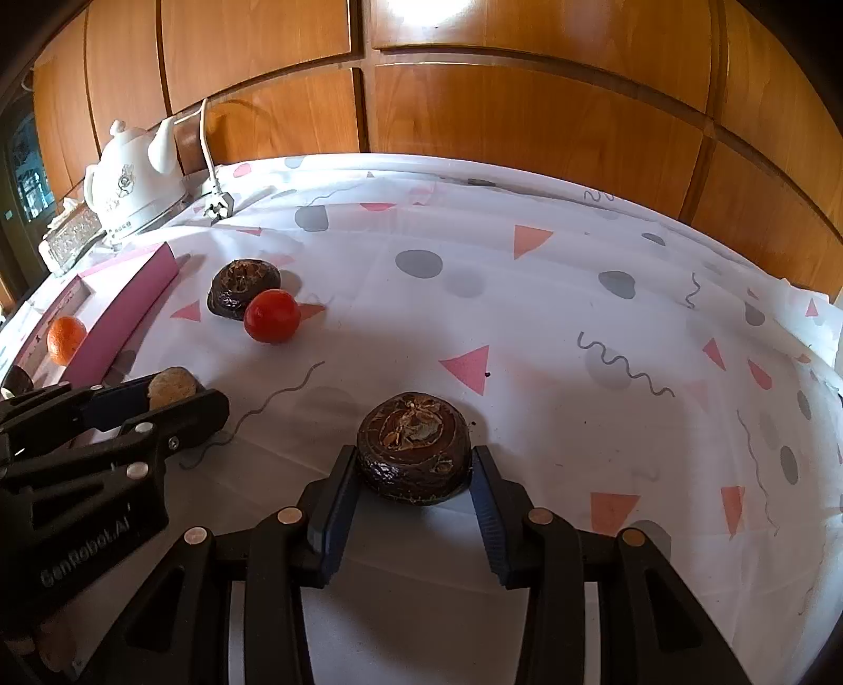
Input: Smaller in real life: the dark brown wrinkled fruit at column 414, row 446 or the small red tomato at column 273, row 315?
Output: the small red tomato
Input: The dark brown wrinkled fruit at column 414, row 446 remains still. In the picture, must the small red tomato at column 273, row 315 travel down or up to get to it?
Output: down
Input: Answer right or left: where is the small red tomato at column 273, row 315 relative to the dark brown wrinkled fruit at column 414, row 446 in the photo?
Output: left
